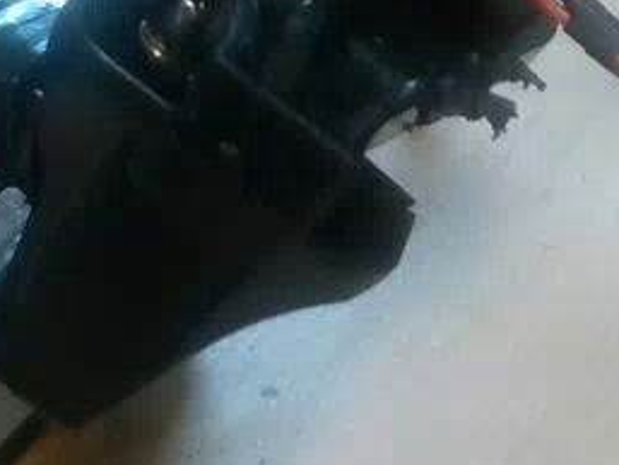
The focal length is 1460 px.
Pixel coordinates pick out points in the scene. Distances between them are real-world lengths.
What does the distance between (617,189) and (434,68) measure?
11.54 inches

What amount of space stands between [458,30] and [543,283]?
0.247 metres

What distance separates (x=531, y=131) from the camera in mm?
525

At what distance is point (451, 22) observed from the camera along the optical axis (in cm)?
21.9

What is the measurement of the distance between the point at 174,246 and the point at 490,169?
281 mm

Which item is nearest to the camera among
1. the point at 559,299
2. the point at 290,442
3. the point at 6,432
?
the point at 6,432

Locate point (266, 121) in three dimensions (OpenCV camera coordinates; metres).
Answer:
(-0.006, -0.016, 0.214)

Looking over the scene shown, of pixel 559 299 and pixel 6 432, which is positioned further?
pixel 559 299

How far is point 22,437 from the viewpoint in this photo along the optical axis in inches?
15.40

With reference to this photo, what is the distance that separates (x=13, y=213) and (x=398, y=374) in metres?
0.119

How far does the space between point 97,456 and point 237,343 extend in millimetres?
58

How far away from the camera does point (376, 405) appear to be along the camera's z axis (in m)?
0.409

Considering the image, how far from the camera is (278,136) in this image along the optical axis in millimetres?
214

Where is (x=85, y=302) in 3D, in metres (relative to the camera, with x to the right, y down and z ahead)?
(-0.038, 0.012, 0.254)

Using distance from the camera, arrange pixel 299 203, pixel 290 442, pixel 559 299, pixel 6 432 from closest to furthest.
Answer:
pixel 299 203 → pixel 6 432 → pixel 290 442 → pixel 559 299

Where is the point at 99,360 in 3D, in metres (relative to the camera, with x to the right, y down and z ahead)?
(-0.037, 0.023, 0.262)

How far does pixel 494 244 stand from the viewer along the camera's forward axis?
471mm

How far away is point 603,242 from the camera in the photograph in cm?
47.7

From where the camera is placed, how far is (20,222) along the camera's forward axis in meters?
0.372

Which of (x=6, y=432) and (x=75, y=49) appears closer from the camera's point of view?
(x=75, y=49)

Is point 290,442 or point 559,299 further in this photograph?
point 559,299

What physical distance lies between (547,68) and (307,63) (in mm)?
357

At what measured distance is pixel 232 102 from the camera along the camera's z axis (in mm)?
215
